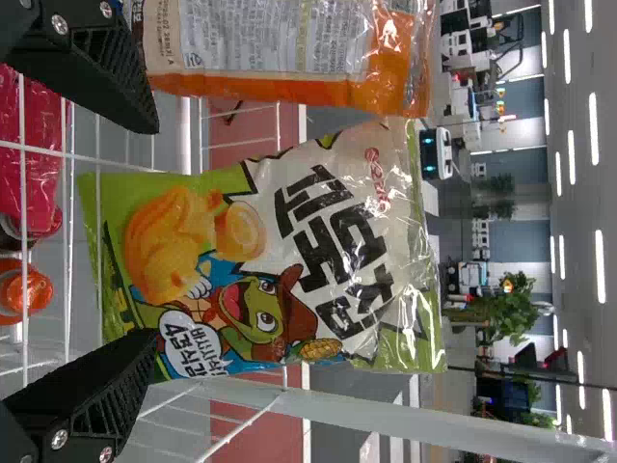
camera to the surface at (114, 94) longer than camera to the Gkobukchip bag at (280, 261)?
nope
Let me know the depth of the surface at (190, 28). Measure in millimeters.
229 mm
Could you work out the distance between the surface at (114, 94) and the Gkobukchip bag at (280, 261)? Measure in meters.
0.133 m
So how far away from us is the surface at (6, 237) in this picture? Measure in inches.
14.2 in
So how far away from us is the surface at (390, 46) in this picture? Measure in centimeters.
21.1 cm
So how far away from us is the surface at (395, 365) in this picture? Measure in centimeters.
23.6 cm
